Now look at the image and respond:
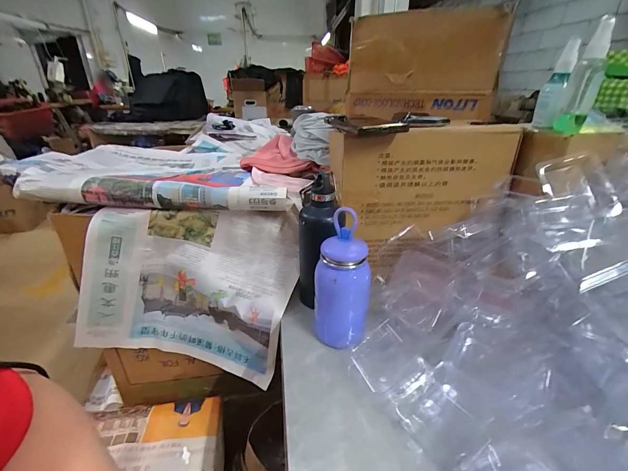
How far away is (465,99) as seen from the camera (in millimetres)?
647

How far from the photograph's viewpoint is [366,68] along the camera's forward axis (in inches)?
28.72

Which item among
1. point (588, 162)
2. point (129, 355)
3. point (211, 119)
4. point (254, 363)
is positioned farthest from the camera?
point (211, 119)

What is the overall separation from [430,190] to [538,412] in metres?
0.322

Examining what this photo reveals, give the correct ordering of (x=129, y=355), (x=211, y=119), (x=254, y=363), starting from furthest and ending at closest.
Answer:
(x=211, y=119)
(x=129, y=355)
(x=254, y=363)

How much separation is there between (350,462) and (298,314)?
22.8 centimetres

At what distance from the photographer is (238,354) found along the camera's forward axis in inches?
21.48

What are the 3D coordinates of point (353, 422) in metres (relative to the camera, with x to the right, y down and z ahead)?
(0.043, 0.207, 0.338)

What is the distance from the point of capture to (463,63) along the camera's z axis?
0.693m

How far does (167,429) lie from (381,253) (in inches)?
21.17

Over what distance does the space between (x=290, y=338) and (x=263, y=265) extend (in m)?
0.137

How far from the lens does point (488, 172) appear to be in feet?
1.615

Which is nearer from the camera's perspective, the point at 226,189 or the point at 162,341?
the point at 226,189

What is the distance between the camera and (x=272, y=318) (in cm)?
49.2

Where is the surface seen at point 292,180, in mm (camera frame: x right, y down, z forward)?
(-38, -97, 537)

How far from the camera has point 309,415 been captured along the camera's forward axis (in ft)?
1.136

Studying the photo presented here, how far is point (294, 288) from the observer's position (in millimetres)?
523

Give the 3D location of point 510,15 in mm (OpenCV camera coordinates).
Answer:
(378, -425, 590)

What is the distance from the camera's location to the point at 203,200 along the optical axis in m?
0.464

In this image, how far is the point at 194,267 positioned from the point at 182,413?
1.071 ft

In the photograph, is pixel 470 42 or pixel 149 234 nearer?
pixel 149 234

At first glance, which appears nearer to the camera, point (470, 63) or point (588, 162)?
point (588, 162)

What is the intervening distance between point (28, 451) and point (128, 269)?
313 mm
